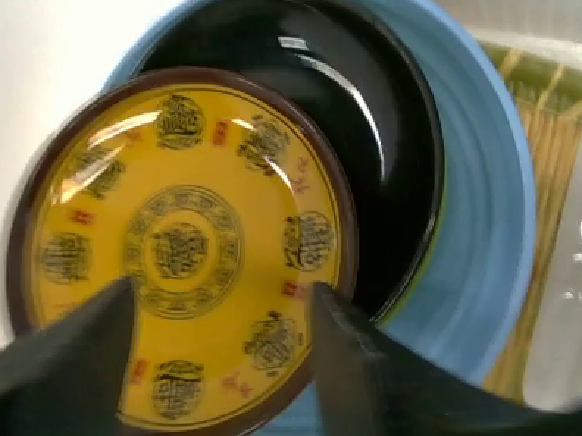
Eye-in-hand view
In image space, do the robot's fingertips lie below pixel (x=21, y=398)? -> No.
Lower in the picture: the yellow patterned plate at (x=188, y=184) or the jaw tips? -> The jaw tips.
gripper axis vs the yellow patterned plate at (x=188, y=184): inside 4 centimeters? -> yes
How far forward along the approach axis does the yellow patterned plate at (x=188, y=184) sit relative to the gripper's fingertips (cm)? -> Approximately 6 centimeters.
